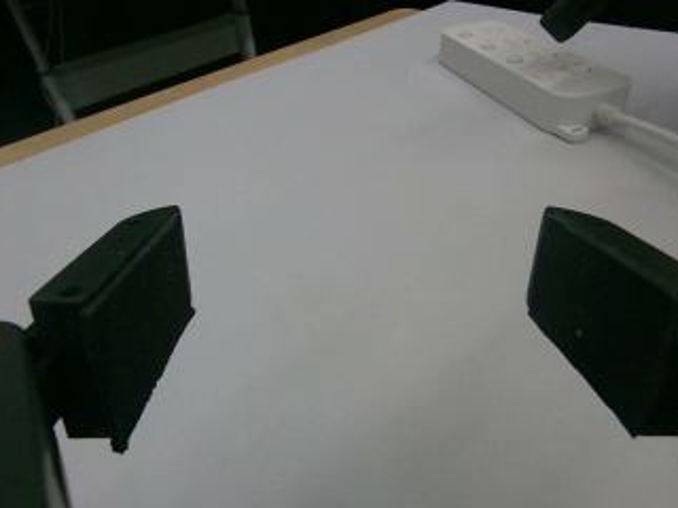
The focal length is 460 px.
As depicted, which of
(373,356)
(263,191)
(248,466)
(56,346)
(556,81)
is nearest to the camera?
(56,346)

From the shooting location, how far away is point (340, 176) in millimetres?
348

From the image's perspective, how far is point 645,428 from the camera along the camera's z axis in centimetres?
8.0

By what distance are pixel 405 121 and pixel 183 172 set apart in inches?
7.68

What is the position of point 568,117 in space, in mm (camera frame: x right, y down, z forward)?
(175, -104, 352)

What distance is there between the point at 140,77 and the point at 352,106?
3.432 ft

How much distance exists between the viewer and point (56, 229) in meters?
0.327

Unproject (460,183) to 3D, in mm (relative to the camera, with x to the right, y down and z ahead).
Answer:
(86, -50, 327)

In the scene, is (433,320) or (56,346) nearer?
(56,346)

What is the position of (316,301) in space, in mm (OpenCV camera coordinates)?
(-12, 26, 252)

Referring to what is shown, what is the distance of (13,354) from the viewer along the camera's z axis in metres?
0.063

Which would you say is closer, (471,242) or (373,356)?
(373,356)

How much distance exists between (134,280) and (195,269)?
8.16 inches

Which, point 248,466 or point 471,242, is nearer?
point 248,466

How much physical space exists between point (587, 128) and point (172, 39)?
1172 mm

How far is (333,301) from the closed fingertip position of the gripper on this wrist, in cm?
14.2

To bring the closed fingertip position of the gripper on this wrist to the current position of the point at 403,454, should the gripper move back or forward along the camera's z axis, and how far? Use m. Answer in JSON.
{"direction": "forward", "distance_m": 0.073}

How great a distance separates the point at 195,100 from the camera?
486mm

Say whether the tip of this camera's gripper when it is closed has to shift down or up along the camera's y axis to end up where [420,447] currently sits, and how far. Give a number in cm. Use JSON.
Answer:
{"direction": "down", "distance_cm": 7.7}

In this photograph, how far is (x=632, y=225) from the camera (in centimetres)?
27.8

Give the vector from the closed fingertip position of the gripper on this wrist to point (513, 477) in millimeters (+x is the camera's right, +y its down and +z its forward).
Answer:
(59, 83, 63)

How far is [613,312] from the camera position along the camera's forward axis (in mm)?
85

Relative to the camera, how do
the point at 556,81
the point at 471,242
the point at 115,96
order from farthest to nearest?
1. the point at 115,96
2. the point at 556,81
3. the point at 471,242

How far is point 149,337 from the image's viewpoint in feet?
0.284

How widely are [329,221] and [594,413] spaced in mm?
183

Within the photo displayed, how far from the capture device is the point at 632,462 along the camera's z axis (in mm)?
176

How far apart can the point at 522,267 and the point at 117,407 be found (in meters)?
0.230
